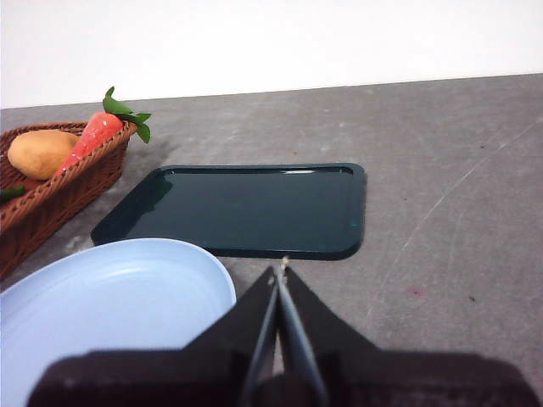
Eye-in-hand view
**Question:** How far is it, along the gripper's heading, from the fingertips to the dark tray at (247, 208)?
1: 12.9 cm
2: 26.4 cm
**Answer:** 2

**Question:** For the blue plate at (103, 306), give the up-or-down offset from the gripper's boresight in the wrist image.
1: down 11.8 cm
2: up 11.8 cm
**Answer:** 1

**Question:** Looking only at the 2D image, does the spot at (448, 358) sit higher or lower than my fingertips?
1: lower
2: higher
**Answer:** 1

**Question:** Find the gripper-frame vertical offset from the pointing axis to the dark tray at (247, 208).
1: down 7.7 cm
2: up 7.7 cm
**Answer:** 1

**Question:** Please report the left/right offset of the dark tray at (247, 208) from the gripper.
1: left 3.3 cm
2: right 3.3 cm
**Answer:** 1

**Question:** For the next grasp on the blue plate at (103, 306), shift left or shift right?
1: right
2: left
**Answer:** 2

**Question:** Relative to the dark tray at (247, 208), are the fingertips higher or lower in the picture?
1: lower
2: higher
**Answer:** 1

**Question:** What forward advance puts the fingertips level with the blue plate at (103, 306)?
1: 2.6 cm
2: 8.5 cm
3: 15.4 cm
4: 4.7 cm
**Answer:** 3

